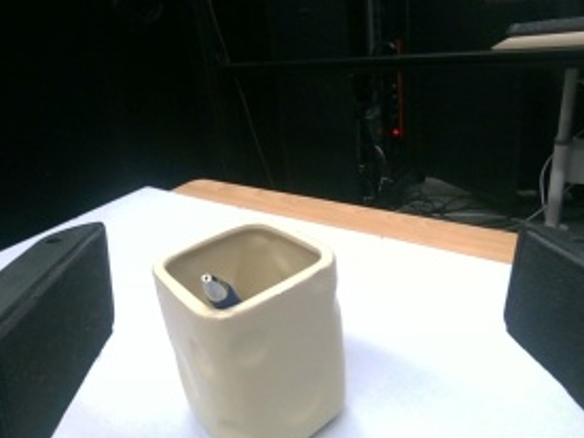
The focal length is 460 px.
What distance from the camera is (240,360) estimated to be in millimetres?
211

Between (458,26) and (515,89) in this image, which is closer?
(515,89)

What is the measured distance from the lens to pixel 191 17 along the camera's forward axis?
1.392 m

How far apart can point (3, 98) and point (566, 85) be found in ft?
5.130

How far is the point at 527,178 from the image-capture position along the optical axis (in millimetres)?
1718

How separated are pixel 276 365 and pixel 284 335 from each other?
15 mm

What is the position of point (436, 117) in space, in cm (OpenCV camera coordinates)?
(59.6, -42.0, 193.9)

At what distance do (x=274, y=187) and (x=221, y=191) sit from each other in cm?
96.9

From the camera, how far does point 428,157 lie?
205.3 centimetres

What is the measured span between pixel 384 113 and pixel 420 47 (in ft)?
0.982

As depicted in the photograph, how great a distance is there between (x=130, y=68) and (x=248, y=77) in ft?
1.192

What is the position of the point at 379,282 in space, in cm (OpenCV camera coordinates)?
(7.6, 5.5, 40.7)

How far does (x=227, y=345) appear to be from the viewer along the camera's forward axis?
0.677ft

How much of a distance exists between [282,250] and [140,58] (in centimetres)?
129.4

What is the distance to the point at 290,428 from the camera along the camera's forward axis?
244 millimetres

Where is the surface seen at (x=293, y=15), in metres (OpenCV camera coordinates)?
(0.002, -0.651, 1.467)

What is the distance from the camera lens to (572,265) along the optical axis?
0.073 m

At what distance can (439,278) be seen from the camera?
40.3 centimetres

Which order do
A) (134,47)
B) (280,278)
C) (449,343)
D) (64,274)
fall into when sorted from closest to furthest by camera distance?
(64,274) < (280,278) < (449,343) < (134,47)

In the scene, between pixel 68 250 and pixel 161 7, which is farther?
pixel 161 7

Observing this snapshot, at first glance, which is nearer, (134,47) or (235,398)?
(235,398)

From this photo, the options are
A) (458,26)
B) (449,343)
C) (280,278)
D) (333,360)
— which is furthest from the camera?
(458,26)

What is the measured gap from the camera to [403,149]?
2.113 m
